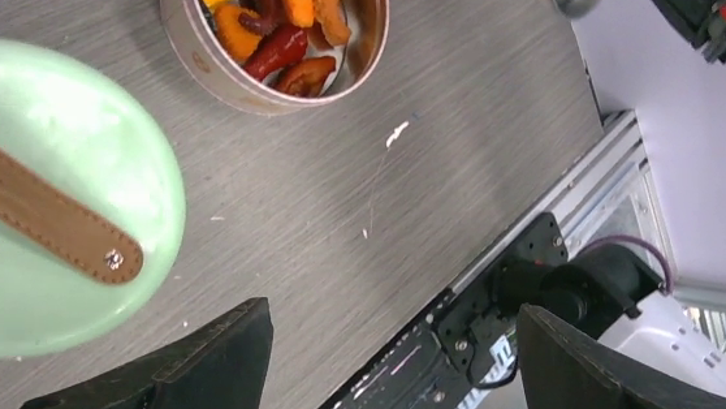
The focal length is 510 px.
Estimate depth: the round pale green lid. Spell it out. Answer: seventeen centimetres
How far should I advance the hand so its fingertips are level with the food near (x=238, y=42)? Spell it out. Answer: twenty-three centimetres
How much lateral travel brings the tool tip in line with the food near (x=238, y=42)? Spell it out. Answer: left: ten centimetres
The round pale green lid is on the left or the right of the end effector? Answer: left
